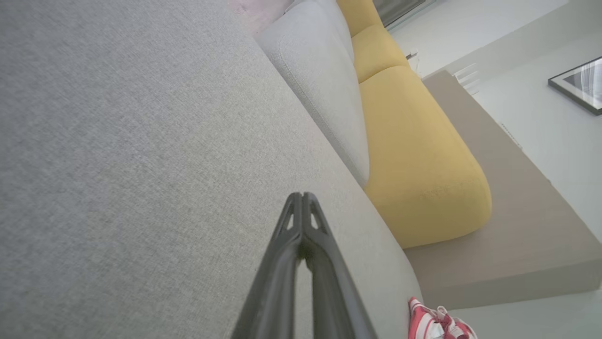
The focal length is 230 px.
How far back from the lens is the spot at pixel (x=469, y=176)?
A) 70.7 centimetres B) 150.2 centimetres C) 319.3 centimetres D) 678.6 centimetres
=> A)
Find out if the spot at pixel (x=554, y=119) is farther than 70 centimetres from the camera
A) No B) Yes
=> B)
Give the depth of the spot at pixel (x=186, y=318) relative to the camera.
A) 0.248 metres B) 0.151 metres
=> B)
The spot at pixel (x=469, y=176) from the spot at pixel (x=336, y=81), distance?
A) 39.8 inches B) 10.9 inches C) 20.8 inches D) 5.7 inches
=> C)
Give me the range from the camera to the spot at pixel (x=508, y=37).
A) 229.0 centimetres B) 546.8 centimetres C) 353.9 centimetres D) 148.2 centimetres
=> D)
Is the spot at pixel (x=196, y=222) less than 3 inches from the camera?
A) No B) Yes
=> A)
